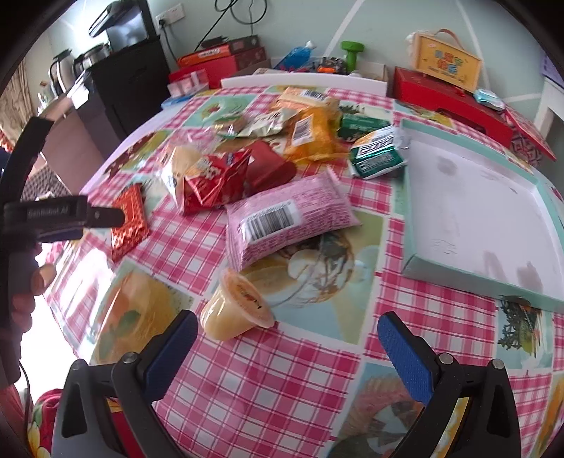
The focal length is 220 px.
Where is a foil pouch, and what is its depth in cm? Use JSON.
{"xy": [379, 155], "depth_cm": 17.6}
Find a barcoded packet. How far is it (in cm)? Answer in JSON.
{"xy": [287, 218], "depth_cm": 15.3}
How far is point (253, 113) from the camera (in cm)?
31.9
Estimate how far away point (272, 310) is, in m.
0.150
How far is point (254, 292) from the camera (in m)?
0.142
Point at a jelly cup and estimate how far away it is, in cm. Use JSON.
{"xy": [234, 310], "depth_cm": 12.0}
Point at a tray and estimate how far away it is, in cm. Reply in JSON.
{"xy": [458, 278], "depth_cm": 12.1}
